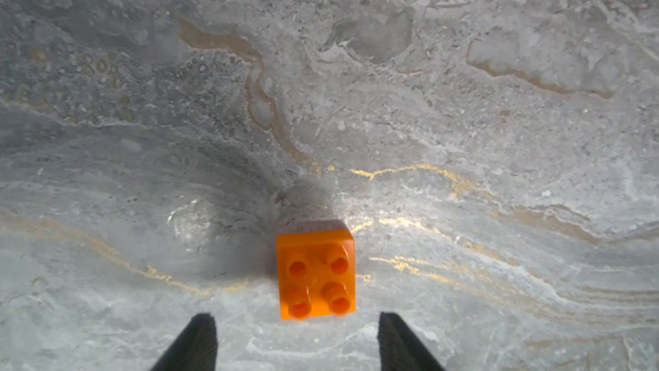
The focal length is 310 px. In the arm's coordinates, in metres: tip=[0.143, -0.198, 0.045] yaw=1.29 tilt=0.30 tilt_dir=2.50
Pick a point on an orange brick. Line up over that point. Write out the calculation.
Orange brick: at (315, 257)
Where the gripper would land: (291, 281)
Offset right in the image ≈ 0.010 m
Offset up in the image ≈ 0.008 m
Image right, in the arm's axes = (cos(yaw), sin(yaw)) = (cos(1.29), sin(1.29)) = (0.277, 0.961)
Image up, in the arm's axes = (-sin(yaw), cos(yaw)) = (-0.961, 0.277)
Move = offset right × image right + offset up × image up = 0.010 × (0.277, 0.961) + 0.008 × (-0.961, 0.277) = (-0.005, 0.012) m
Goal = tip + move = (0.143, -0.198) + (-0.005, 0.012) = (0.138, -0.186) m
Distance to move = √((-0.005)² + 0.012²) = 0.013 m
Lined up to begin with (within 0.02 m)? 0.013 < 0.02, so yes
